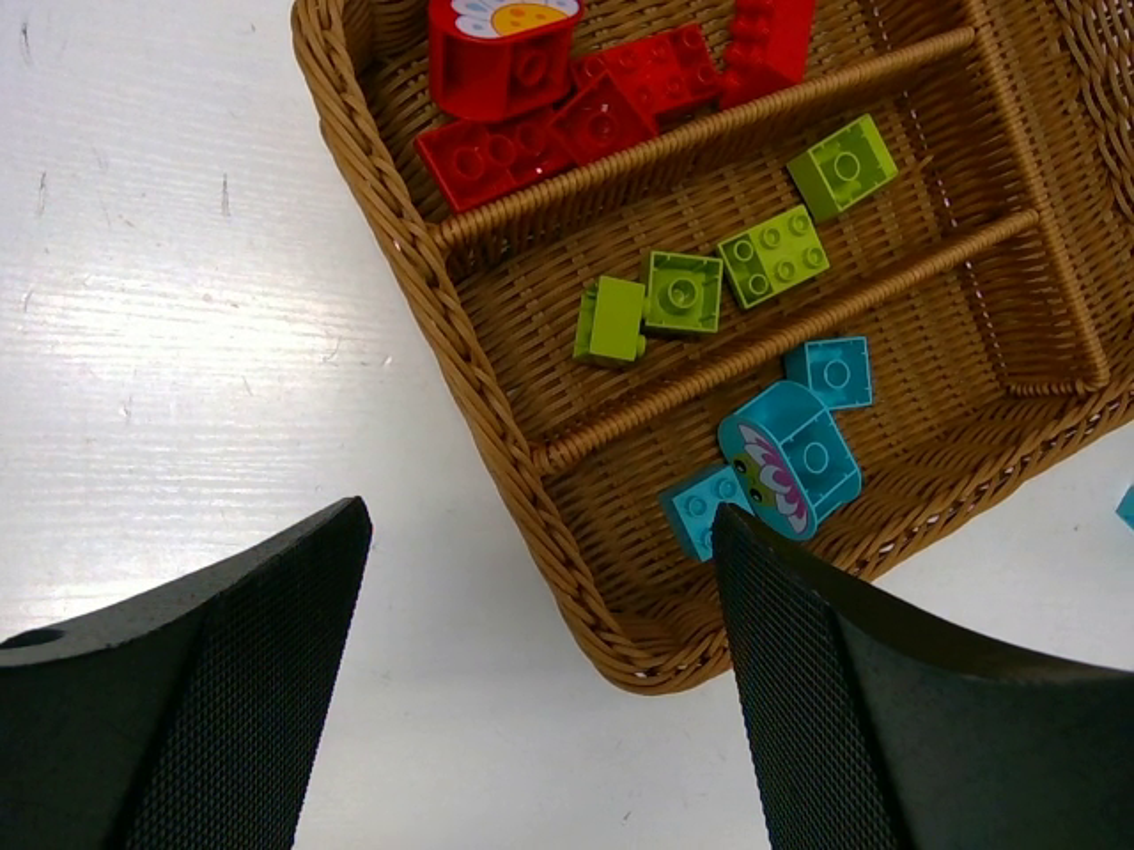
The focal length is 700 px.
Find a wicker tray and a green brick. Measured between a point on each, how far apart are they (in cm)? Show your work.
Wicker tray: pixel (986, 287), depth ~ 34.4 cm
Green brick: pixel (847, 167), depth ~ 31.5 cm
Difference in the image plane ~ 9.5 cm
Depth difference = 34.4 - 31.5 = 2.9 cm
Straight-line distance = sqrt(difference in the image plane**2 + depth difference**2) = sqrt(9.5**2 + 2.9**2) = 9.9 cm
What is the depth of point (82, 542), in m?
0.266
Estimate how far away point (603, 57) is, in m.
0.285
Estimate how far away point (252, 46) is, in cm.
27.6
